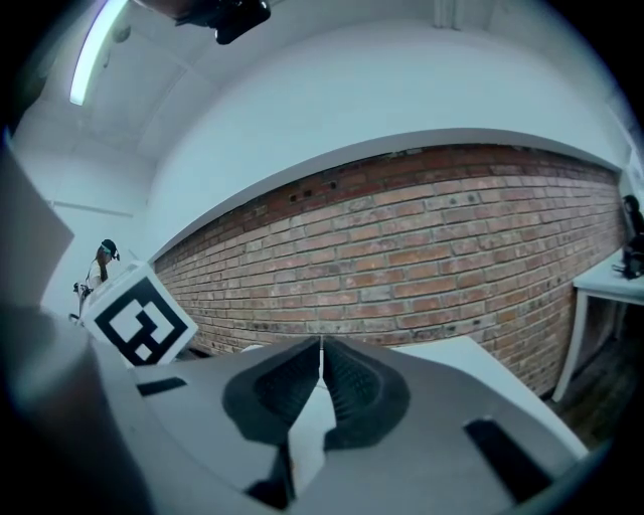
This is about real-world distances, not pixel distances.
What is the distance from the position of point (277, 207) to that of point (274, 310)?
49.1 centimetres

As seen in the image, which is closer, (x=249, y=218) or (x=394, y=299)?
(x=394, y=299)

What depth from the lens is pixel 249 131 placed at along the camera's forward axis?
2.010ft

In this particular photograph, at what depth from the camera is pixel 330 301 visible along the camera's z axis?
0.59m

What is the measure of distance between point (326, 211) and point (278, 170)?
0.839 feet

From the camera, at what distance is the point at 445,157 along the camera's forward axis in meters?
0.45

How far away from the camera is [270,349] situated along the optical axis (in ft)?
0.27

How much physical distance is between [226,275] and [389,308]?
34.00 inches

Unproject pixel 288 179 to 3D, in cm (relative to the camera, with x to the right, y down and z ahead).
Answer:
(-14.9, -34.2, 59.0)

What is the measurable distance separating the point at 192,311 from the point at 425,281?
1.52m

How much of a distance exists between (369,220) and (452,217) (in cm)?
31.4

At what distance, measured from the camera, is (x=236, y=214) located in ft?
2.59

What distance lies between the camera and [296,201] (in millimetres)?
660

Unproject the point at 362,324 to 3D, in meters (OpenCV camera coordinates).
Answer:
(0.150, 0.245, 0.543)

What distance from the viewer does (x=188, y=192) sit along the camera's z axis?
2.620 ft

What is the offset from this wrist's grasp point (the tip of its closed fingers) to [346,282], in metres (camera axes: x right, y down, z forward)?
(0.095, 0.032, 0.465)

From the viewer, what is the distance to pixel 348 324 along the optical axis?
22.08 inches

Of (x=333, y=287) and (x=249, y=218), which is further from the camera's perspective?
(x=249, y=218)

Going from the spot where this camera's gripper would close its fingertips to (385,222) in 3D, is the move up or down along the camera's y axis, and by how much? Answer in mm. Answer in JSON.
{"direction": "up", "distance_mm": 192}

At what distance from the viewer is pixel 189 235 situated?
3.236 feet

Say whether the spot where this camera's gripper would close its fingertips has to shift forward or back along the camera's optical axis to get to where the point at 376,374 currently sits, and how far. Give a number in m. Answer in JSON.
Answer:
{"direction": "back", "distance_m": 0.049}

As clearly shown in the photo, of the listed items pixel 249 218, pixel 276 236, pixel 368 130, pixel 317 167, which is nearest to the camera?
pixel 368 130

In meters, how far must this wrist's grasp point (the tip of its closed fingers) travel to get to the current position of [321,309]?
0.52

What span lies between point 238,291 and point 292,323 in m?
0.36

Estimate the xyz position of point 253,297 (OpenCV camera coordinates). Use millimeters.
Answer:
(-360, 190, 725)

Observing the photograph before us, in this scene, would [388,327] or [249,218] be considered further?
[249,218]

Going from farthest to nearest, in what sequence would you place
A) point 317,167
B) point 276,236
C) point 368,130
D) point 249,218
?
1. point 249,218
2. point 276,236
3. point 317,167
4. point 368,130
